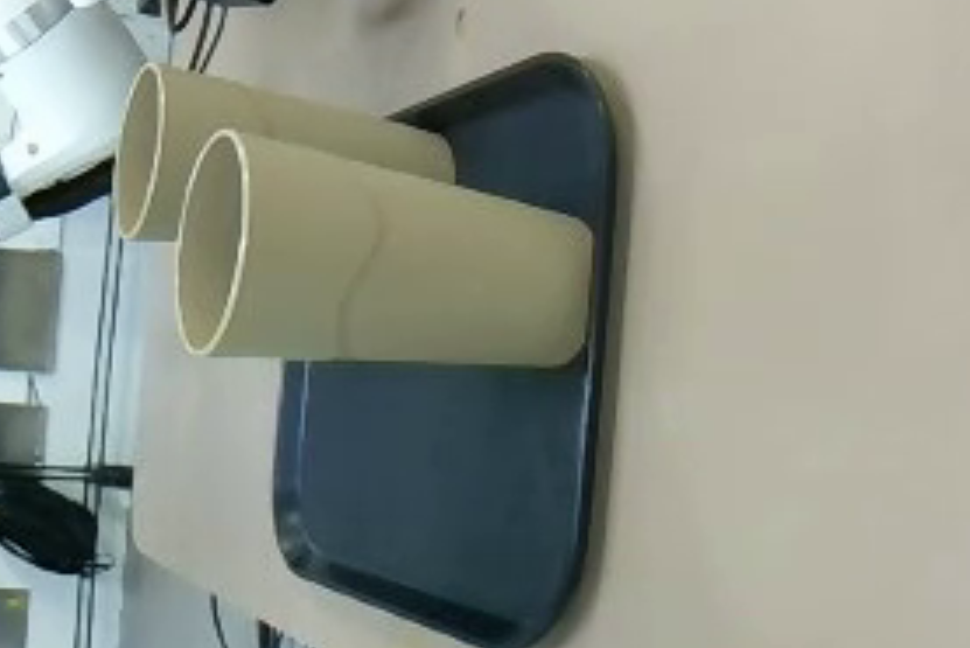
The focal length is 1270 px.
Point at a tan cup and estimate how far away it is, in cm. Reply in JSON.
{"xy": [313, 257], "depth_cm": 44.4}
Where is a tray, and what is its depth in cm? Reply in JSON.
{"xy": [435, 485], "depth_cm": 63.3}
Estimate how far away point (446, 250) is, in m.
0.47
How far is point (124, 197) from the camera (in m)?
0.62
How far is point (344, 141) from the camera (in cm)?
59.6
